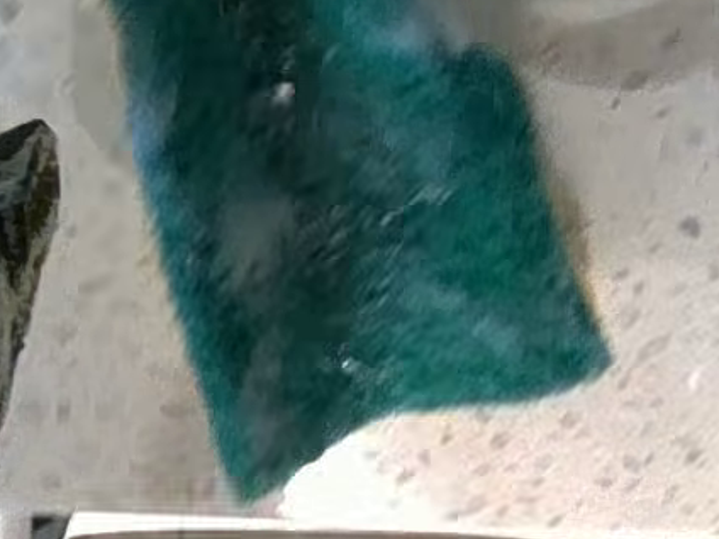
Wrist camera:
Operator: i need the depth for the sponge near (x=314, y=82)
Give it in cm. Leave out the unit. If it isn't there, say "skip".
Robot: 12.6
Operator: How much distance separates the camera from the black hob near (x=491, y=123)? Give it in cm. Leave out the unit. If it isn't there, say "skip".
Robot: skip
